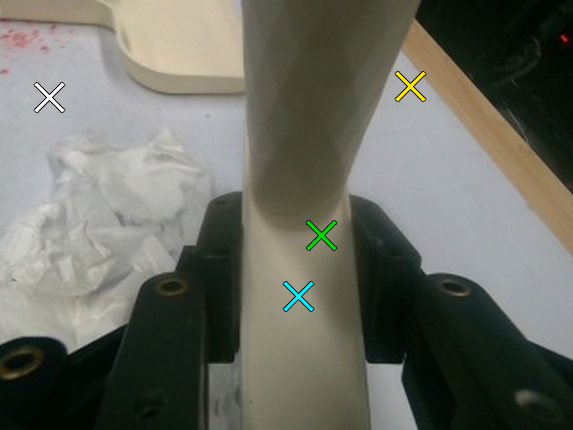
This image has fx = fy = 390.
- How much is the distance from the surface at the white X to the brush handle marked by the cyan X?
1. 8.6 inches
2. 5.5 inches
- 1.
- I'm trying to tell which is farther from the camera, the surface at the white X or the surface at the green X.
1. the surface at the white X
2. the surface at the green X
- 1.
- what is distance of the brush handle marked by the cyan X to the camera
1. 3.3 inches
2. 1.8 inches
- 1.
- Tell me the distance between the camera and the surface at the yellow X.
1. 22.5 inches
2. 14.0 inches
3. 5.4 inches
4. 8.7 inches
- 2.
